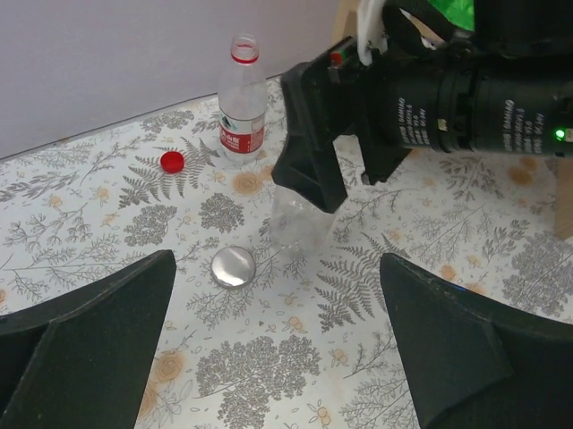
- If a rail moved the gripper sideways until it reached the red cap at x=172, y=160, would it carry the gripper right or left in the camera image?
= left
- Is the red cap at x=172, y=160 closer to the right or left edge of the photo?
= left
